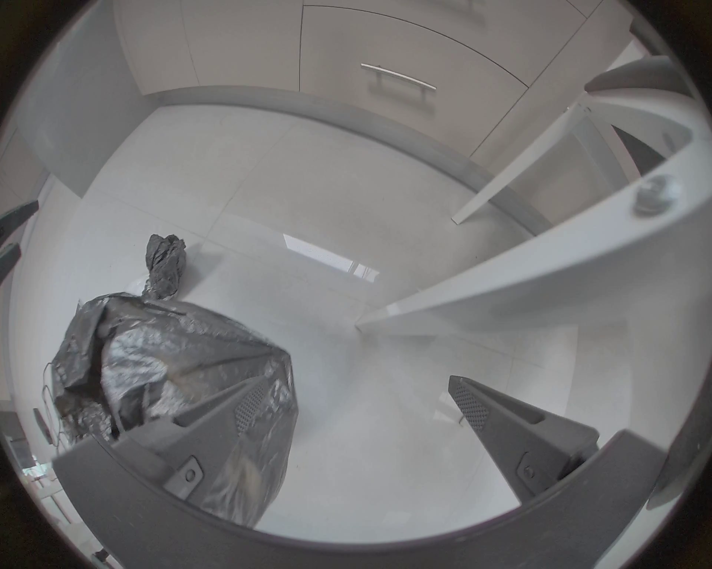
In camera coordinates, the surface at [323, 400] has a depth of three hundred fifteen millimetres.
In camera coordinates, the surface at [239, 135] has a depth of four hundred eight millimetres.
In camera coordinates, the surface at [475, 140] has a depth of three hundred thirty millimetres.
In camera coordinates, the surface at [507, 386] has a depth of three hundred eighty-nine millimetres.
